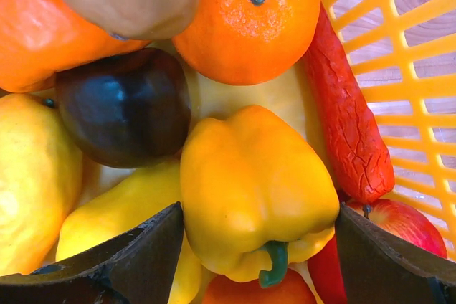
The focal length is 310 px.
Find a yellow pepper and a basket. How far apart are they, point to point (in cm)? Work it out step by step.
Yellow pepper: pixel (254, 179), depth ≈ 12.3 cm
Basket: pixel (454, 107), depth ≈ 13.3 cm
Gap in the image plane ≈ 9.2 cm
Depth gap = 13.3 - 12.3 = 1.0 cm
Distance = √(gap in the image plane² + depth gap²) = √(9.2² + 1.0²) = 9.3 cm
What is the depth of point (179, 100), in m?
0.149
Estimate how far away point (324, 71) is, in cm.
18.1
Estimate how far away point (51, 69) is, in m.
0.124
